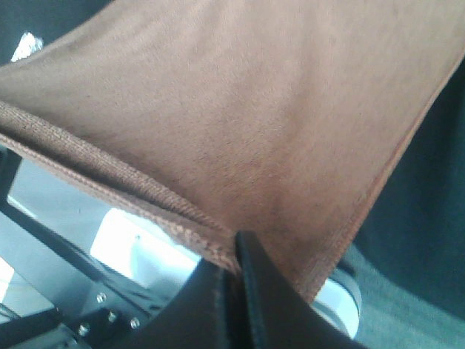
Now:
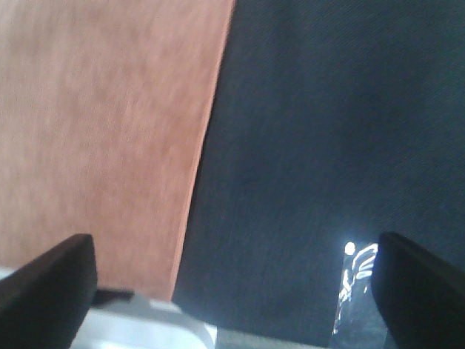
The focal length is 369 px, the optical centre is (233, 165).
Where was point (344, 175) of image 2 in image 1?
out of view
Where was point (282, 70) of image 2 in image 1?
out of view
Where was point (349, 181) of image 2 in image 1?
out of view
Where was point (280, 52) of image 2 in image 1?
out of view
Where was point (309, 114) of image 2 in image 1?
out of view
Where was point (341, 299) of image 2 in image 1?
out of view
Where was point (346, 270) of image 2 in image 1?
out of view
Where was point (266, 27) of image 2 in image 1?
out of view
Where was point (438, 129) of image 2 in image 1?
out of view
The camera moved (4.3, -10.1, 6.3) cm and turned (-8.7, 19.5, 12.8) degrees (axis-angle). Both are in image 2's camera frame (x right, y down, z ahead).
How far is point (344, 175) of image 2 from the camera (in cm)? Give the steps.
Same point in image 1: out of view, so can't triangulate
Estimated depth ~ 29.1 cm
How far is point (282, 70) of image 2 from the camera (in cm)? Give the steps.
Same point in image 1: out of view, so can't triangulate
Estimated depth ~ 27.8 cm
